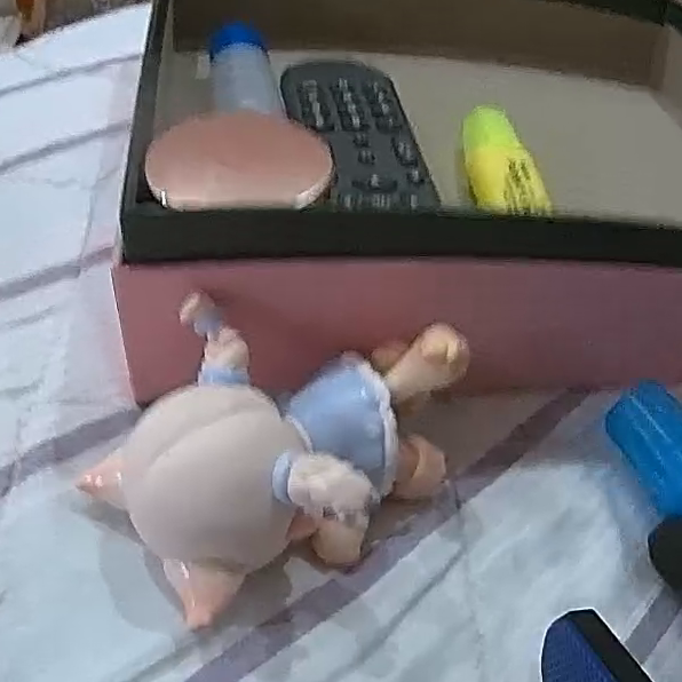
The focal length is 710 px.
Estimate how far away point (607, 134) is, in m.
0.279
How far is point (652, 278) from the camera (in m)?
0.154
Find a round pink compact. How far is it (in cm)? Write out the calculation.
Pixel: (212, 161)
Endpoints: (145, 161), (331, 158)
Size in the image = √((331 - 145)² + (161 - 158)²) = 186 px
True size ≈ 4.4 cm
Depth = focal length · true size / size in the image = 710 · 4.4 / 186 = 16.8 cm
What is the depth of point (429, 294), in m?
0.156
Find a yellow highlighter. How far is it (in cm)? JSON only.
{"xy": [498, 167], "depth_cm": 22.2}
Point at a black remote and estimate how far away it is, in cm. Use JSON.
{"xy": [345, 104], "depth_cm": 23.6}
